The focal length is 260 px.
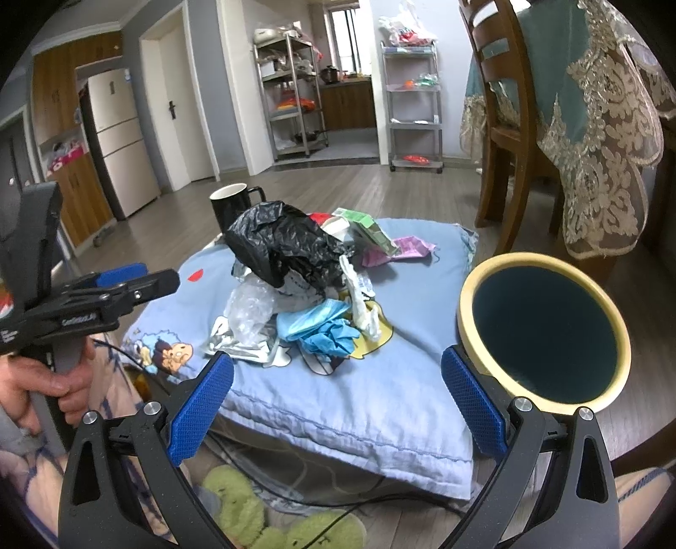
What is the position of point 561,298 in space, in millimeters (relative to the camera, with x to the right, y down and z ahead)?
(347, 31, 294)

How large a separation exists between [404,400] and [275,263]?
193 mm

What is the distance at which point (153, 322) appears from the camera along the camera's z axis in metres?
0.350

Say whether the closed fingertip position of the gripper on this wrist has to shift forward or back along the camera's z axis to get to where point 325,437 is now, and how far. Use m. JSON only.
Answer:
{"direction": "forward", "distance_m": 0.075}

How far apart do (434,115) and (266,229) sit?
1.585 meters

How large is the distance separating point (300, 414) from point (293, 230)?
7.59 inches

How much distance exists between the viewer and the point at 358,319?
0.974 ft

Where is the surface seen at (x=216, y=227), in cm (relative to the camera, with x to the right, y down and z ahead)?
(-66.2, -27.9, 127.7)

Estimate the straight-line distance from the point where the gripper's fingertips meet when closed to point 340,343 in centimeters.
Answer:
10.7

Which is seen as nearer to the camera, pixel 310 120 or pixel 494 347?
pixel 494 347

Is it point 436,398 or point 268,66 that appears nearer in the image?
point 436,398

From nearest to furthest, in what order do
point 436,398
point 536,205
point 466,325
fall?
1. point 436,398
2. point 466,325
3. point 536,205

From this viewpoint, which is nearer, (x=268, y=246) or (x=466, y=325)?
(x=466, y=325)

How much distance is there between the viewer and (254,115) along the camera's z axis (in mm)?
1881

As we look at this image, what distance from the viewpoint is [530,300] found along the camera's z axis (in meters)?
0.334

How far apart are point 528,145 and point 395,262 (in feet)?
1.439

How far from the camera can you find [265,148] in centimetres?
212.1

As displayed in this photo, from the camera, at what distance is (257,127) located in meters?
1.964

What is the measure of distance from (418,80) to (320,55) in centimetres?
243.8

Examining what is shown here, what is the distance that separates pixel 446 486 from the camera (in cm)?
16.0

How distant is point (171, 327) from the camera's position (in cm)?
33.9

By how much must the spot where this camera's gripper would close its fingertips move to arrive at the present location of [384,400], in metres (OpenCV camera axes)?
(0.042, 0.078, 0.095)

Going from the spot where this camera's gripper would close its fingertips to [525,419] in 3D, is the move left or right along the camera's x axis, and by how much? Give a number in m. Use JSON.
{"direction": "right", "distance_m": 0.055}

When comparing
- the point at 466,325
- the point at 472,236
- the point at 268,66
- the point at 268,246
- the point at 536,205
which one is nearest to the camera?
the point at 466,325

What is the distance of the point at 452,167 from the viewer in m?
1.527

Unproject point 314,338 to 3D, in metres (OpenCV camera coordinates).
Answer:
(-0.023, 0.058, 0.247)

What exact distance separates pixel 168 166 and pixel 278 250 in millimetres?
2905
